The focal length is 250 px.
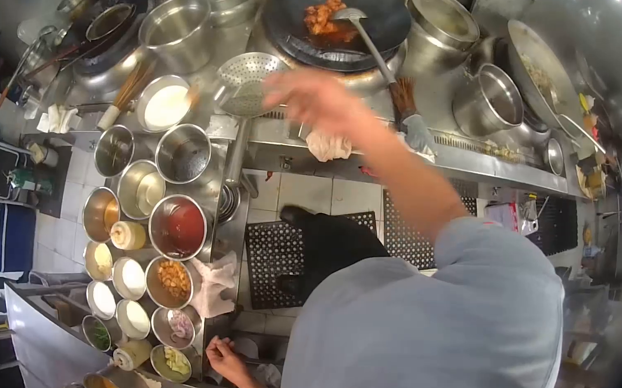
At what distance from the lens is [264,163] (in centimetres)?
132.3

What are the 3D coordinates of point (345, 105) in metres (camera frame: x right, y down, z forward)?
(0.047, -0.116, 0.319)

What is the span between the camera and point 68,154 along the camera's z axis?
1207 mm

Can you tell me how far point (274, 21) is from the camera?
640 mm

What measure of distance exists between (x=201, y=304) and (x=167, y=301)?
107 millimetres

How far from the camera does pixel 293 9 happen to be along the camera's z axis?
2.061ft

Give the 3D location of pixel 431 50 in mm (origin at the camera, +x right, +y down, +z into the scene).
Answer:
(497, -559, 806)

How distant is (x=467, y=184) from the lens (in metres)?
1.58

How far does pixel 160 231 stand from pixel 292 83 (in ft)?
1.67

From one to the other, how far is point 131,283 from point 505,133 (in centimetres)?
142.9

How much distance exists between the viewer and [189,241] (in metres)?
0.64

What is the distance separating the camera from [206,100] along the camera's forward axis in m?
0.69

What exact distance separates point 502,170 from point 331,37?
0.75 m

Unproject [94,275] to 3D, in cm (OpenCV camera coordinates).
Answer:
(-61.4, 25.0, 50.5)

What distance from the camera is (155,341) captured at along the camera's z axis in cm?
54.7

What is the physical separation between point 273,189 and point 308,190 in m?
0.20

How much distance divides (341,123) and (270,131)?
367 mm

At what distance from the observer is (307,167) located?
1319 millimetres
